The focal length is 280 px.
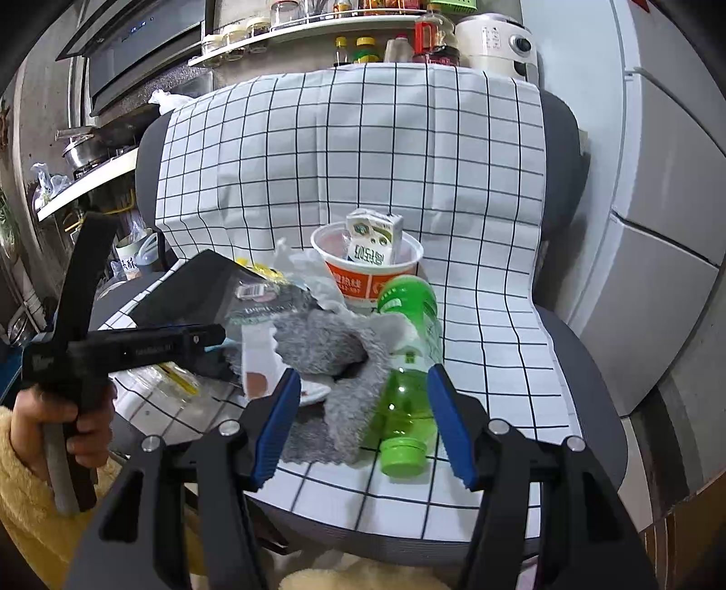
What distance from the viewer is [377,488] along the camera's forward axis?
0.563 ft

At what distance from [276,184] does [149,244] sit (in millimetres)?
831

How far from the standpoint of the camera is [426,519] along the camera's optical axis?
0.150 m

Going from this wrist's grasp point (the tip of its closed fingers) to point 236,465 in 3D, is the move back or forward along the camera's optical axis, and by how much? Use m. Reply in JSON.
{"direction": "back", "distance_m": 0.068}

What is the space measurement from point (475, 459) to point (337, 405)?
0.400ft

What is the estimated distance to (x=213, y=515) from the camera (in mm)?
42

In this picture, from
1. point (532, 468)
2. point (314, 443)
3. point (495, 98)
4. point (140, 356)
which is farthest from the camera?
point (495, 98)

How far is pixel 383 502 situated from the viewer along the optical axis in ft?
0.533

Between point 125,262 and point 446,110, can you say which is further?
point 125,262

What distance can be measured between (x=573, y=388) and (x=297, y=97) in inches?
20.30

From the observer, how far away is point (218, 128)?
1.142 ft

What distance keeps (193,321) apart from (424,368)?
0.706 feet

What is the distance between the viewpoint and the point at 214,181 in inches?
14.82

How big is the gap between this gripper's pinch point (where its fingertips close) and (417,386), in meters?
0.075

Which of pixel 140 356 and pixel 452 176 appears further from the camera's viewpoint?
pixel 452 176

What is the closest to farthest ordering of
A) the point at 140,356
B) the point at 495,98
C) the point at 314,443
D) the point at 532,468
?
the point at 532,468
the point at 140,356
the point at 314,443
the point at 495,98

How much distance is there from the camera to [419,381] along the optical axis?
0.629 ft

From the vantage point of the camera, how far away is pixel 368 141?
0.339 meters

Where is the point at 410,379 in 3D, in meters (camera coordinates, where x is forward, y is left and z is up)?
(0.190, -0.033, -0.051)

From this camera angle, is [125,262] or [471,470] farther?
[125,262]

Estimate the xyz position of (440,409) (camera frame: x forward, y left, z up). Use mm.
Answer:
(96, -29, -38)

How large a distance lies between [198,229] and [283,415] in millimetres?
460

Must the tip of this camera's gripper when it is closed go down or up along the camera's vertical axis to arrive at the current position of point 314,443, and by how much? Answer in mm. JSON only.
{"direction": "down", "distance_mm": 67}

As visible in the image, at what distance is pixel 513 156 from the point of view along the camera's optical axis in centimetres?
31.1

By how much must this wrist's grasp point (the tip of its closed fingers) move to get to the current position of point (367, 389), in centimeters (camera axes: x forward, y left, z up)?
(4.2, -0.2, -1.6)

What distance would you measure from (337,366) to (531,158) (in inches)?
14.80

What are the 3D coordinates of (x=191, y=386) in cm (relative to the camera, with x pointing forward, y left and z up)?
(22.0, 16.1, -7.6)
